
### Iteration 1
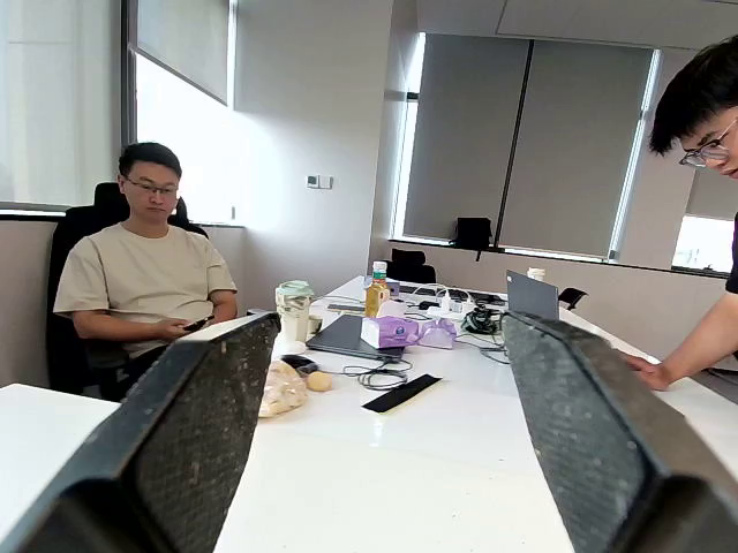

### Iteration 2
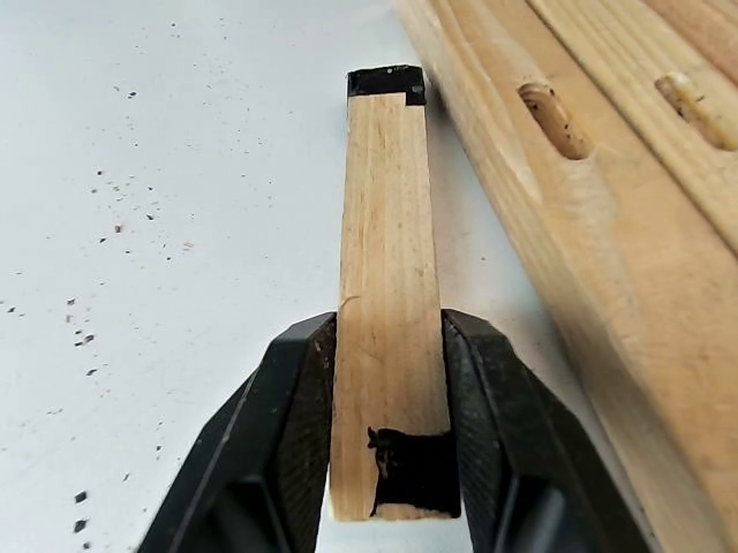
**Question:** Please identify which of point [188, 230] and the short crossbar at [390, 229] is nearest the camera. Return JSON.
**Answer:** {"estimate": "short crossbar at [390, 229]"}

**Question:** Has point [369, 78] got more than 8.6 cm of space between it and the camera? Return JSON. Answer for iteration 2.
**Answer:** {"estimate": true}

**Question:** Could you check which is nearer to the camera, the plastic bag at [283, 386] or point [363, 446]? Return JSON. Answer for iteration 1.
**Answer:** {"estimate": "point [363, 446]"}

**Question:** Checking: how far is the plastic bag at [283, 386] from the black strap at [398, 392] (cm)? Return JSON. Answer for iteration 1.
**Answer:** {"estimate_cm": 20.9}

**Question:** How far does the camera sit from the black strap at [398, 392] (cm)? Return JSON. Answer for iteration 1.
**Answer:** {"estimate_cm": 64.1}

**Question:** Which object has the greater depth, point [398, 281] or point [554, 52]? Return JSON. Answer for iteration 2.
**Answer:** {"estimate": "point [554, 52]"}

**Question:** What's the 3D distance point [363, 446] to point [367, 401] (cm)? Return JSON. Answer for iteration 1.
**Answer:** {"estimate_cm": 12.0}

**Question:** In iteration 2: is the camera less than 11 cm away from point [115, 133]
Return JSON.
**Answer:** {"estimate": false}

